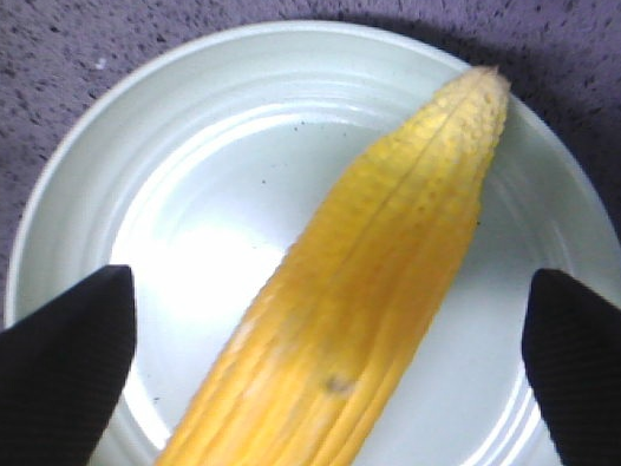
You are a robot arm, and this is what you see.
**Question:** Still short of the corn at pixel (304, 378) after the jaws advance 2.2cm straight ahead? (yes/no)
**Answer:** no

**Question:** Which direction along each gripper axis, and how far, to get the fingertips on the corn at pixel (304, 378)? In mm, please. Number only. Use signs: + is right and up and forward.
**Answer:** -8, -25, 9

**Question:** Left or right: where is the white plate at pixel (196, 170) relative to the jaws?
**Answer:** left

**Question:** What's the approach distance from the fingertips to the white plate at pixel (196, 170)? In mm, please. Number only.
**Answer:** 90

